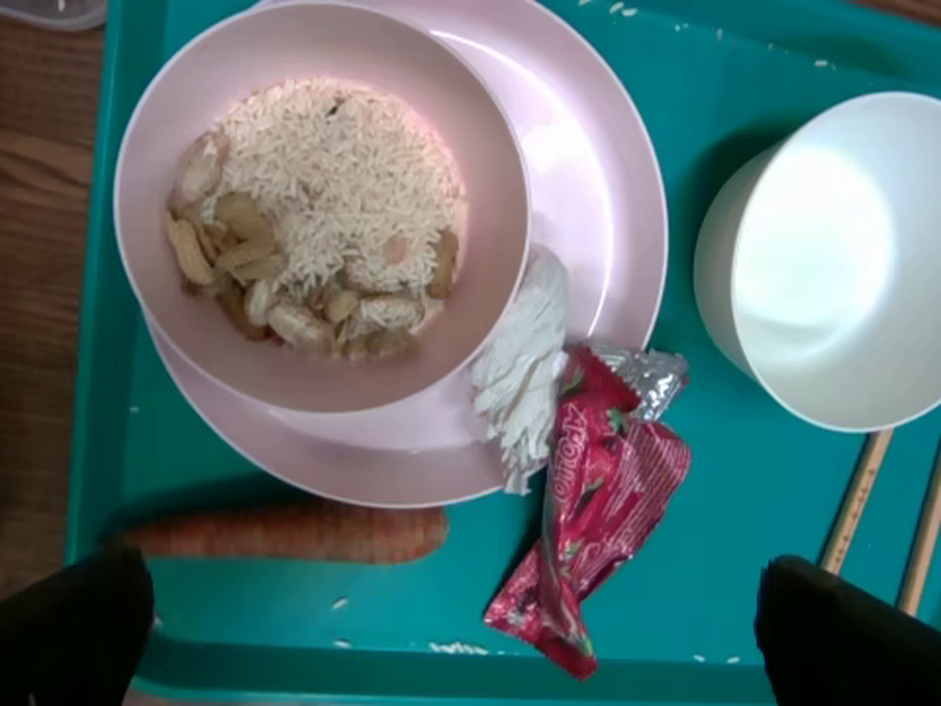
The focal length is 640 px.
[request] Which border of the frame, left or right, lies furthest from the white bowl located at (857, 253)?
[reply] Left.
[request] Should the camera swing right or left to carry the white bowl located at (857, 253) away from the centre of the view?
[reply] Left.
